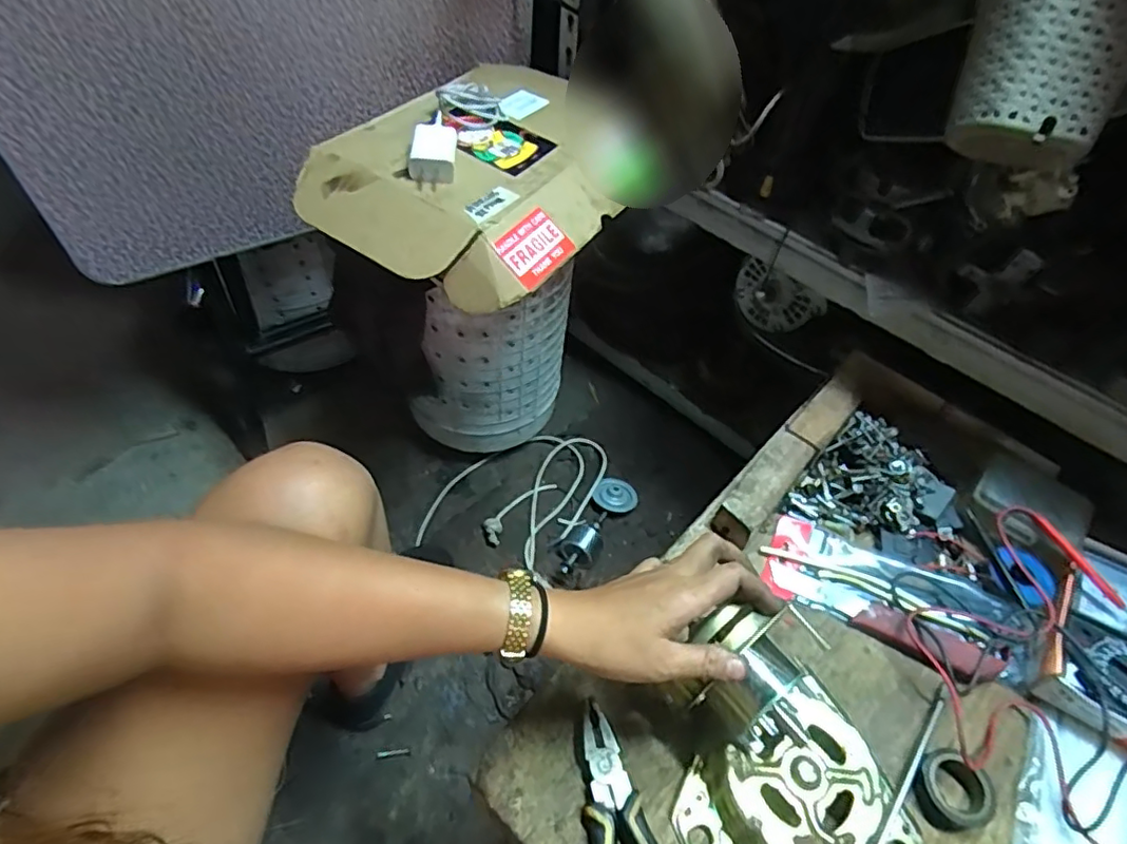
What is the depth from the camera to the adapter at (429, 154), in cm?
58.3
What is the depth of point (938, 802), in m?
0.442
